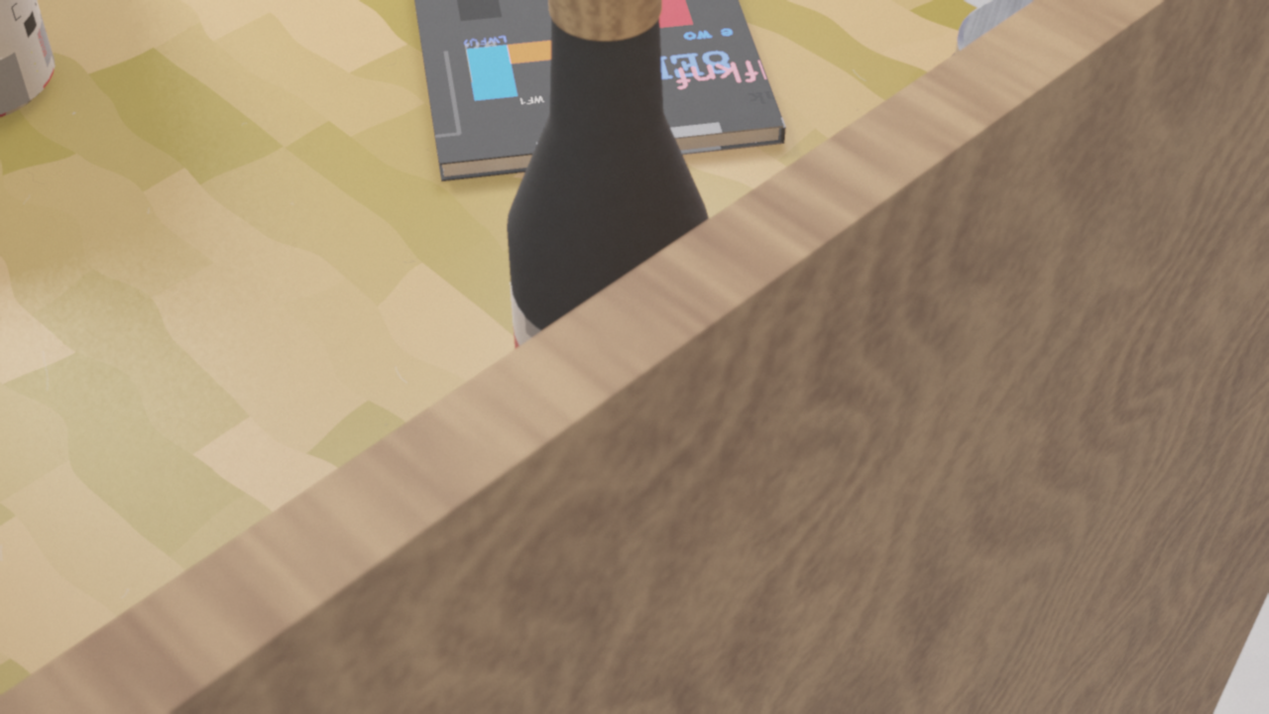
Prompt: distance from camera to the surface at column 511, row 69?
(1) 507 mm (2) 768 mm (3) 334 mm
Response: (2)

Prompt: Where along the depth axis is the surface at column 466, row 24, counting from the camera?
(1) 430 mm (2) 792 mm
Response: (2)

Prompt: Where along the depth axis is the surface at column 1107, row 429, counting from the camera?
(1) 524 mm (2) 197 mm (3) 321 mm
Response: (1)

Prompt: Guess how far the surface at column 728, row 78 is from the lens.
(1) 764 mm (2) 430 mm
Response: (1)

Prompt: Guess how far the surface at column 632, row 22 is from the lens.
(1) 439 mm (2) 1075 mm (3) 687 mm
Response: (1)

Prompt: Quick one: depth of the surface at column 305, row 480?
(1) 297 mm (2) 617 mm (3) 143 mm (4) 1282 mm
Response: (2)

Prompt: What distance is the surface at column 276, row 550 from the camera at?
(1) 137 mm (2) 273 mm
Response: (2)

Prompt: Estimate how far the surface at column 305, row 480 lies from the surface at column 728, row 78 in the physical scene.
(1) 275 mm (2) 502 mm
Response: (1)

